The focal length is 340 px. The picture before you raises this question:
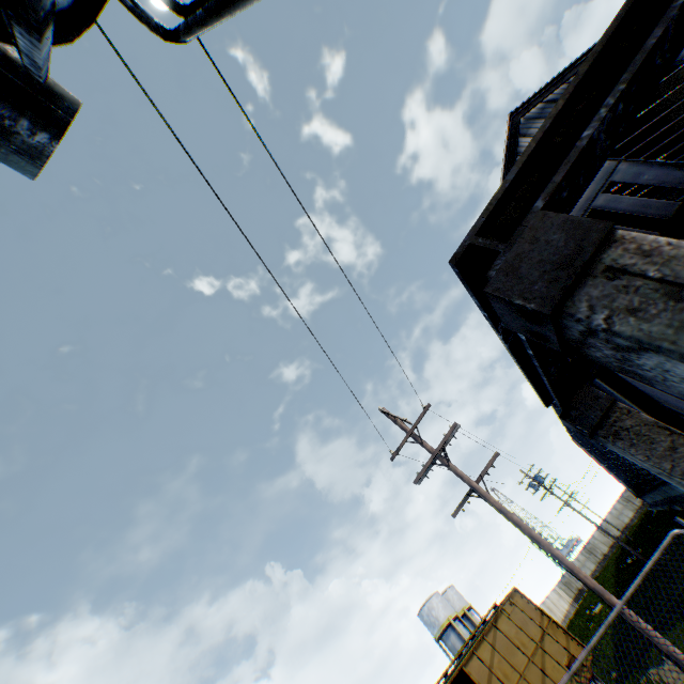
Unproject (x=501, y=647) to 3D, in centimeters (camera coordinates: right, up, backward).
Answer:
(624, -1193, -1337)

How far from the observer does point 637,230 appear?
1509 centimetres

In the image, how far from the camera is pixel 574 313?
99 cm

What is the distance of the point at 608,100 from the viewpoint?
1164mm

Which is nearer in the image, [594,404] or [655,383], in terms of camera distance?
[655,383]

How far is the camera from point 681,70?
73.0ft

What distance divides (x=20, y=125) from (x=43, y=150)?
0.18 meters

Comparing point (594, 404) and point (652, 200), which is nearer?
point (594, 404)

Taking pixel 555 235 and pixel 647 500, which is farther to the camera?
pixel 647 500

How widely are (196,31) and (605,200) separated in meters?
20.2

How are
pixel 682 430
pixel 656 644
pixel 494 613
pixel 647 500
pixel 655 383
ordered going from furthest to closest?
pixel 647 500 > pixel 494 613 > pixel 682 430 > pixel 656 644 > pixel 655 383

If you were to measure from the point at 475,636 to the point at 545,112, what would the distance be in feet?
90.7

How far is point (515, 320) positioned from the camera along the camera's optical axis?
1.25 meters

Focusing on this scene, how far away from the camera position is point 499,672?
1251 cm

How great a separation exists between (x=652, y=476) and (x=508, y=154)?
2250 cm

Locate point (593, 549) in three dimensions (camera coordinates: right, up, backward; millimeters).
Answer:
(43535, -35956, -59156)

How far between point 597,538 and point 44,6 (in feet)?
268

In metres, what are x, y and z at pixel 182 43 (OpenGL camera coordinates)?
(-1.13, 2.11, -2.41)

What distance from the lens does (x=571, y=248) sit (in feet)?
3.45

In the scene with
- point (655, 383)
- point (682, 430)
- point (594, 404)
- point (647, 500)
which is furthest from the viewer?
point (647, 500)

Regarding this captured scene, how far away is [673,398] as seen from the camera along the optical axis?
494 inches

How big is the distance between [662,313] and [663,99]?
35.3m

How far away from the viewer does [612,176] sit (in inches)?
651
